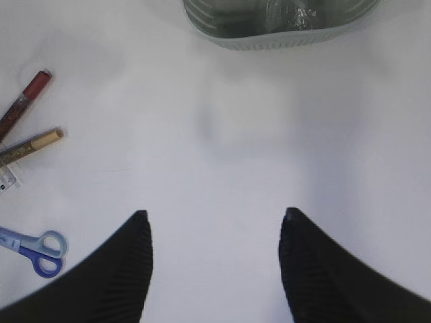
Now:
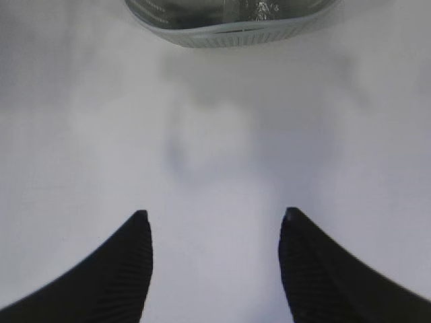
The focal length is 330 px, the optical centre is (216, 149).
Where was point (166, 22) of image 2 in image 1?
[215, 27]
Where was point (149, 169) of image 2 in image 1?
[197, 157]
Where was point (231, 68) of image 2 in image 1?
[272, 68]
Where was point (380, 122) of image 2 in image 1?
[409, 116]
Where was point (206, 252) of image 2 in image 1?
[246, 230]
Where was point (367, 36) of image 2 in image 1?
[399, 37]
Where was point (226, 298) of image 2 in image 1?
[264, 270]
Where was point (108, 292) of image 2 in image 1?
on the gripper
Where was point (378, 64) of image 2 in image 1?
[409, 63]
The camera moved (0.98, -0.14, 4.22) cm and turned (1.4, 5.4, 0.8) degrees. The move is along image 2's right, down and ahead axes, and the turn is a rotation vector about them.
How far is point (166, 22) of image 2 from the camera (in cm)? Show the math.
Same point in image 1: (215, 27)
Lens distortion: small
Corrected for the turn = (215, 27) rotated by (-1.4, -5.4, -0.8) degrees = (182, 36)
Shift in x = 182 - 166 = 16 px
Pixels from centre = 182 - 216 = -34 px
Depth = (focal length * move right - pixels from centre * move ahead) / shift = (330 * 0.98 - (-34) * 4.22) / 16 = (323.4 - (-143.48)) / 16 = 466.88 / 16 = 29.2 cm
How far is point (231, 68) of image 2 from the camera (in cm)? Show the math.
Same point in image 1: (272, 68)
Lens distortion: small
Corrected for the turn = (272, 68) rotated by (-1.4, -5.4, -0.8) degrees = (239, 77)
Shift in y = 77 - 68 = 9 px, too small to triangulate
Depth ~ 29.4 cm
